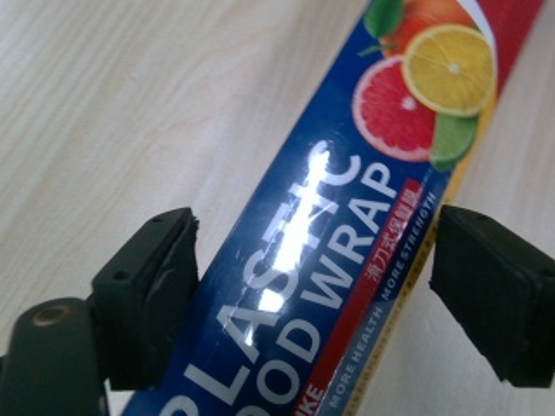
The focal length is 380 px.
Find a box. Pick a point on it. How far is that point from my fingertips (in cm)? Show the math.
Where the fingertips would meet: at (311, 233), depth ≈ 11.4 cm
Box: at (313, 271), depth ≈ 8.8 cm
Ahead = object depth - fingertip depth = 8.8 - 11.4 = -2.6 cm
Right of the fingertips ≈ -0.2 cm
Down from the fingertips ≈ 0.7 cm
Distance = √(ahead² + right² + down²) = √((-2.6)² + (-0.2)² + 0.7²) = 2.7 cm
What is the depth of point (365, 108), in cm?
10.9
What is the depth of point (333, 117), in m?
0.094
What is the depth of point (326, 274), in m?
0.090
